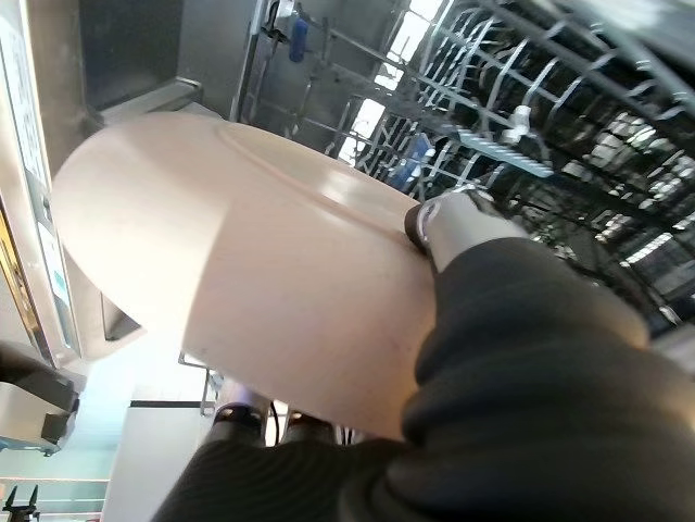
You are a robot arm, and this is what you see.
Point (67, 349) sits 393 mm from the camera.
